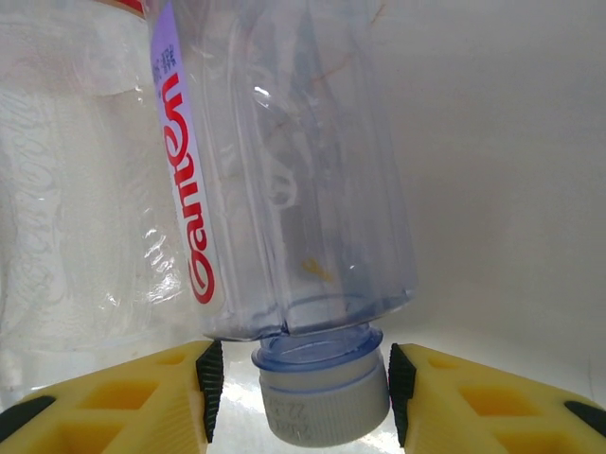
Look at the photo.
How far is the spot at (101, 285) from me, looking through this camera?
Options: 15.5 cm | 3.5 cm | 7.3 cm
15.5 cm
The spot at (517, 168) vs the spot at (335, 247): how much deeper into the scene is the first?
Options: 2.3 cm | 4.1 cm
2.3 cm
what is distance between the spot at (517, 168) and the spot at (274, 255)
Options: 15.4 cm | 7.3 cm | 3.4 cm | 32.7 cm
7.3 cm
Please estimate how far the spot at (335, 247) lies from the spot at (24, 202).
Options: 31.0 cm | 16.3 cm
16.3 cm
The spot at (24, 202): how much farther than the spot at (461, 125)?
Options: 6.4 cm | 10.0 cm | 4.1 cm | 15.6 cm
6.4 cm
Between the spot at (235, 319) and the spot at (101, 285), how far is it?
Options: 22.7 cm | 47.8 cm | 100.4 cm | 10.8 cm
10.8 cm
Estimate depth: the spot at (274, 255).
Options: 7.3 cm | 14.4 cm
7.3 cm
